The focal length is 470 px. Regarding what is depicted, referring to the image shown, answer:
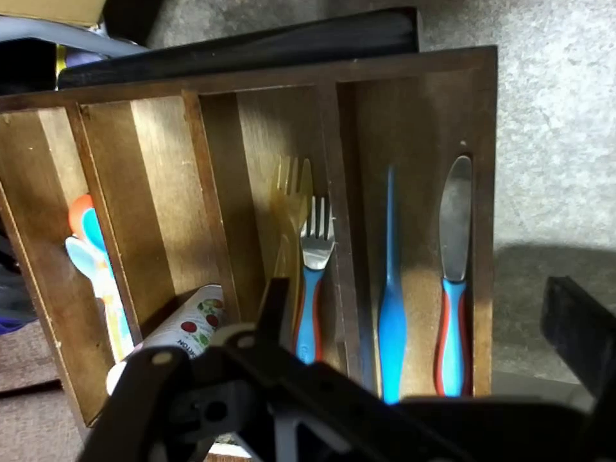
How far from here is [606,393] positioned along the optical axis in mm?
86

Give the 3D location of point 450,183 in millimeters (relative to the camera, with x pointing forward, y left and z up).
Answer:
(238, -73, 24)

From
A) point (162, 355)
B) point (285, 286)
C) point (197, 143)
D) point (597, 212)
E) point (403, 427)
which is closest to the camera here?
point (403, 427)

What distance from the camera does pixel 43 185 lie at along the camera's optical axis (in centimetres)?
31.8

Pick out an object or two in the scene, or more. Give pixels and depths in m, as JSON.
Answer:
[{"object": "spoon", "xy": [391, 321], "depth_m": 0.269}, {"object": "canister", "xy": [194, 323], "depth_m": 0.290}]

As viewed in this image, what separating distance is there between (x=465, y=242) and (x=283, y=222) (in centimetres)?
10.6

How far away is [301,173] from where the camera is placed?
0.271 metres

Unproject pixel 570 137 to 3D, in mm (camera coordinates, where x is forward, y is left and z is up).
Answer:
(834, -477, 170)

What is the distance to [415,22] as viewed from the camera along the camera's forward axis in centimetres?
23.6

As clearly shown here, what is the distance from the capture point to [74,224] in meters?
0.312

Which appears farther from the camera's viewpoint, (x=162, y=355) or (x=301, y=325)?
(x=301, y=325)

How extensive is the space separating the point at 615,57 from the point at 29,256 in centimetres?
90.1

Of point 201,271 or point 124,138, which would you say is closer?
point 124,138

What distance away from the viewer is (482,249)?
0.726 feet

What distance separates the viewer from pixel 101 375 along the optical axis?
1.202ft

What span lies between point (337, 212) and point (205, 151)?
75mm

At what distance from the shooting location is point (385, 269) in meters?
0.267

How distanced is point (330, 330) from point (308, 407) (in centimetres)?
19.8
